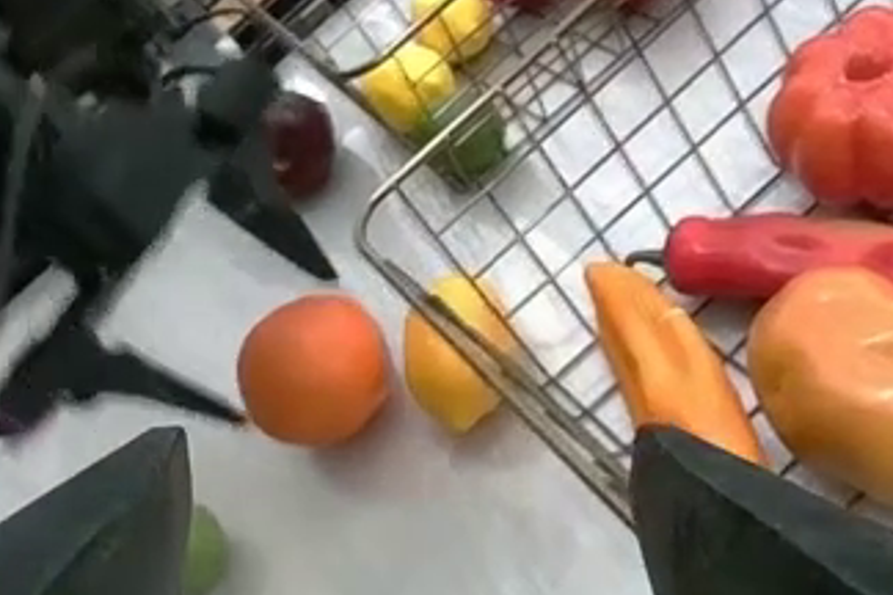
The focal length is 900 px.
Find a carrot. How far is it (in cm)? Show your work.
Pixel: (668, 370)
Edges: (622, 390), (708, 347)
Span in the image = sqrt((708 - 622)^2 + (390 - 347)^2) = 96 px
True span: about 3.7 cm
Depth = focal length * true span / span in the image = 900 * 3.7 / 96 = 34.7 cm
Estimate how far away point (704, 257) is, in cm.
37.0
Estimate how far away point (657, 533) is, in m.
0.099
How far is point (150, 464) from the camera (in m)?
0.093
